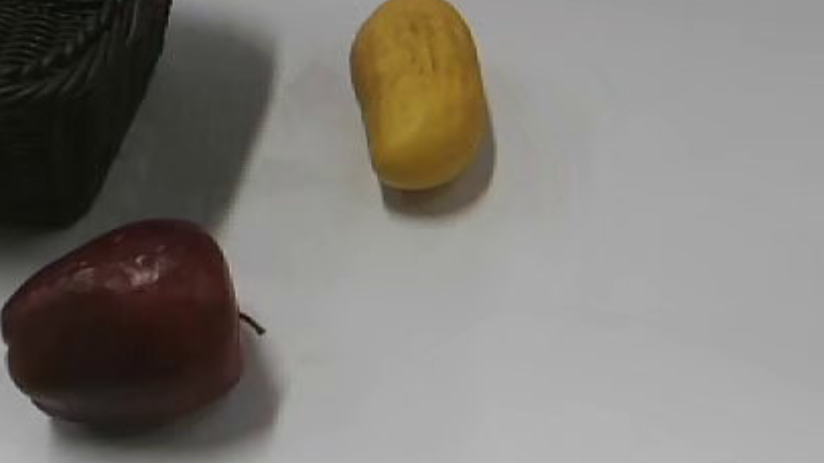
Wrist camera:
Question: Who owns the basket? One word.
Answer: Unknown

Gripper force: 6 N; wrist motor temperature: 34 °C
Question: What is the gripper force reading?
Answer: It reads 6 N.

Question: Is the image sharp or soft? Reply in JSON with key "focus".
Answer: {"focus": "soft"}

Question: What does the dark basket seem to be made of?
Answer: It seems to be made of woven wicker or a similar material.

Question: What width must the gripper clear to close on the red apple at column 122, row 321? No need to be exact.
Answer: 80 mm

Question: nearer the camera? the red apple at column 122, row 321 or the yellow-orange oval fruit at column 421, row 88
Answer: The red apple

